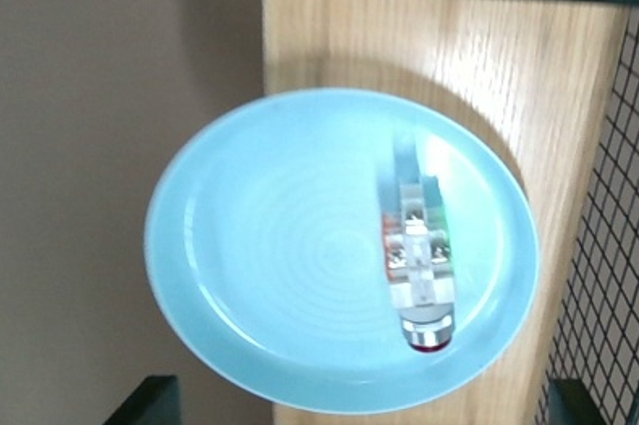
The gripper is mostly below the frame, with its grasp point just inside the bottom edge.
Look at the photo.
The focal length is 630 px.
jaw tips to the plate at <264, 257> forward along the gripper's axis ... 15.5 centimetres
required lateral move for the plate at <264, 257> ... left
